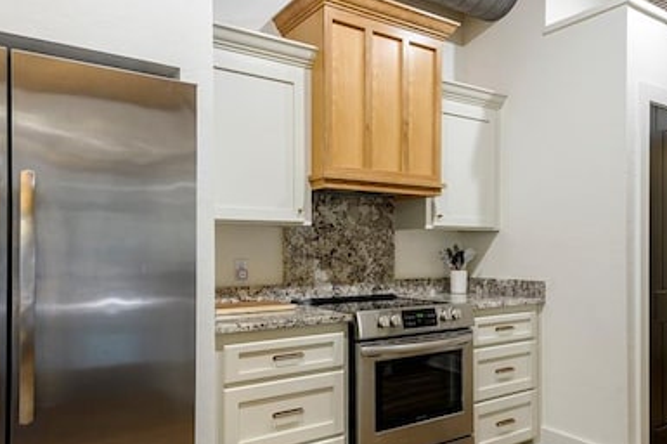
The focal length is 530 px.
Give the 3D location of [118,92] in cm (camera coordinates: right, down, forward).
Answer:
(-67, -40, 166)

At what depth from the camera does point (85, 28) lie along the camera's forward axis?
1779 millimetres

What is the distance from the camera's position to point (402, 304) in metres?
2.74

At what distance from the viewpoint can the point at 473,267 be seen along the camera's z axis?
146 inches

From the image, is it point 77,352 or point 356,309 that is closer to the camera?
point 77,352

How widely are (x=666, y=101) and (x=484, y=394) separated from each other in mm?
1968

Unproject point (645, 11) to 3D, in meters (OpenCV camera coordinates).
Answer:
(1.72, -1.16, 2.97)

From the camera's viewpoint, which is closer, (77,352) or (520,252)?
(77,352)

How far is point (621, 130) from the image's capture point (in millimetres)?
2872

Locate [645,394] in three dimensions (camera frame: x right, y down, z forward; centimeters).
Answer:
(172, 95, 289)

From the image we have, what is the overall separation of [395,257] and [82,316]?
89.3 inches

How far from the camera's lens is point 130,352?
1.64m

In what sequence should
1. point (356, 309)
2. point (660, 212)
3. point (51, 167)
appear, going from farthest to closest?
point (660, 212), point (356, 309), point (51, 167)

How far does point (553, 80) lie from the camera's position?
3.25 meters

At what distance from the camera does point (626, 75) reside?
9.42 ft

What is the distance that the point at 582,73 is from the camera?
10.1 ft

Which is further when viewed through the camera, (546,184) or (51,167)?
(546,184)

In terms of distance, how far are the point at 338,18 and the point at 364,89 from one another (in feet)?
1.24

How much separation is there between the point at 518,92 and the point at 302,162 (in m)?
1.62

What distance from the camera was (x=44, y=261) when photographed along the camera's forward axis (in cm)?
152

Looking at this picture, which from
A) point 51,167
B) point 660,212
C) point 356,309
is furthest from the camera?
point 660,212

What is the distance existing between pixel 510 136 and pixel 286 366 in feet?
7.20

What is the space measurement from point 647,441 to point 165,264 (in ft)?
9.09
